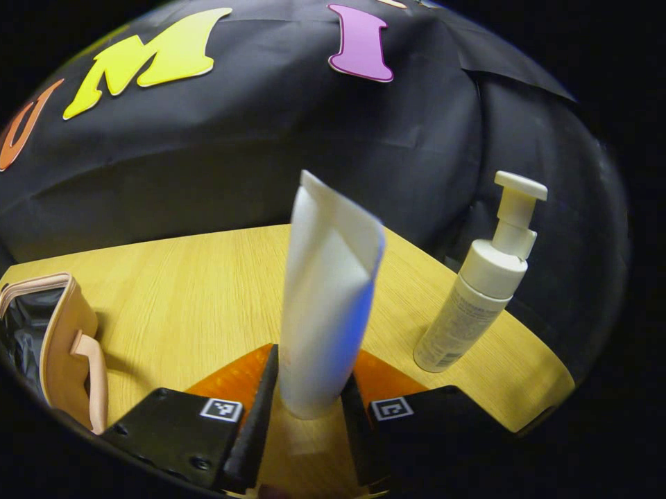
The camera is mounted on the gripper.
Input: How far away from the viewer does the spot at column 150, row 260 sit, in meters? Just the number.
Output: 0.303
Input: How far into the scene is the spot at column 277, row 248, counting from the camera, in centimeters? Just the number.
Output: 38.9
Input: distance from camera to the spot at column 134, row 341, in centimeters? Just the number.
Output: 15.7
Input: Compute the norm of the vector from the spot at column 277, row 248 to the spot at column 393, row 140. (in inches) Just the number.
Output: 15.2
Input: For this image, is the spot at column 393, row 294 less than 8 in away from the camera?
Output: No.
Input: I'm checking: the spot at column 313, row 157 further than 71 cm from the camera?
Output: No.
